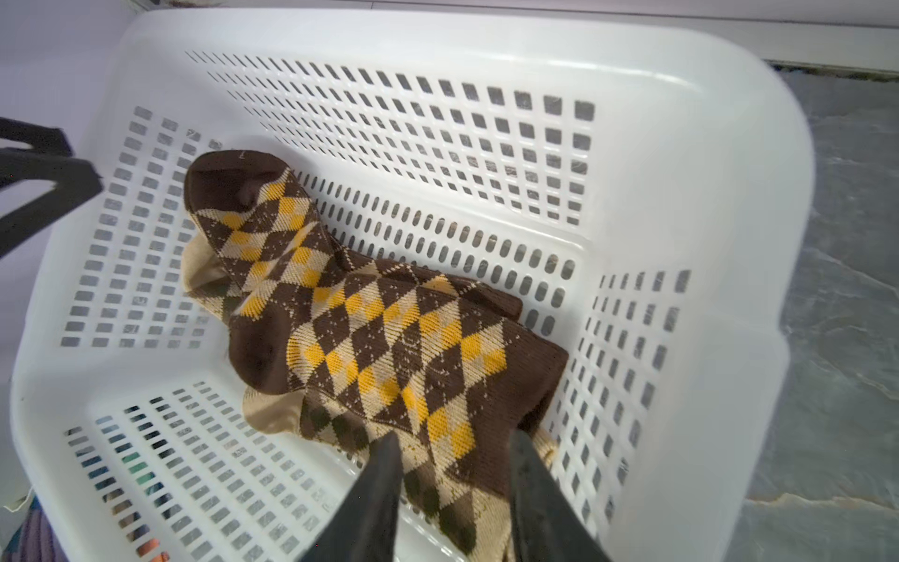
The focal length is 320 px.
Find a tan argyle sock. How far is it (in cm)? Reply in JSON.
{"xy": [401, 346], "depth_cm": 18.6}
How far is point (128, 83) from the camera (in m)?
0.200
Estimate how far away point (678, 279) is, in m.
0.085
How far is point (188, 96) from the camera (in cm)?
21.9
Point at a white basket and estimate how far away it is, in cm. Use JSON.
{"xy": [582, 162], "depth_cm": 11.8}
